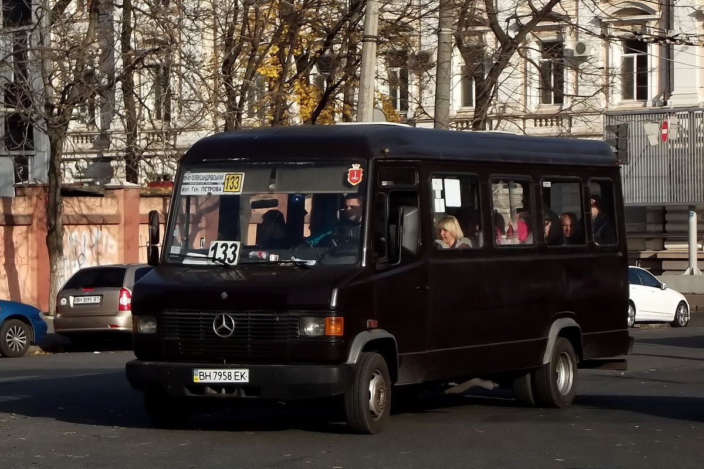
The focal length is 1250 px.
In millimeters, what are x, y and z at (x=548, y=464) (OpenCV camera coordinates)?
(1314, 1538, 8320)

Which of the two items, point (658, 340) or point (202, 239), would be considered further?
point (658, 340)

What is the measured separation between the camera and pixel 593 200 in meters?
12.3

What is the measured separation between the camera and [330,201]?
9.80m

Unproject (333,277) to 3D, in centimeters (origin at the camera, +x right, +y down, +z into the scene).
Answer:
(-14, 32, 937)

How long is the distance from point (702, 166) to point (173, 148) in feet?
58.2

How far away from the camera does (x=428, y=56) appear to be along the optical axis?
29.4 metres

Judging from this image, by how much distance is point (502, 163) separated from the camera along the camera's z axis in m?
11.1

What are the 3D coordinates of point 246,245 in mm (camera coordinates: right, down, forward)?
(-840, 86, 9883)

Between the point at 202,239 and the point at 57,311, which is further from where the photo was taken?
the point at 57,311

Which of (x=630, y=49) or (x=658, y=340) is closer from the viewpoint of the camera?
(x=658, y=340)

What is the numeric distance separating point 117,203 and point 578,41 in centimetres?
1414

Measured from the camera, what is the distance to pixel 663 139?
35.2m

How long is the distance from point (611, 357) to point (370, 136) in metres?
4.02

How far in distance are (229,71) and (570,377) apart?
1476cm

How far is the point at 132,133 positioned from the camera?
24141 millimetres

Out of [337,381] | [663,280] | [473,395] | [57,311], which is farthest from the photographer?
[663,280]

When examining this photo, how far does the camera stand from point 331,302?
30.2 ft

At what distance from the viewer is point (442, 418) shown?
35.7 feet

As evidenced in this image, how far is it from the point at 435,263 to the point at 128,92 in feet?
52.1

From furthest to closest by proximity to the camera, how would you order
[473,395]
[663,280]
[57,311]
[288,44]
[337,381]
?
[663,280]
[288,44]
[57,311]
[473,395]
[337,381]

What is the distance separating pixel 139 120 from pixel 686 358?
11.9 m

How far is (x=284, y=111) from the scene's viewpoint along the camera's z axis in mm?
26828
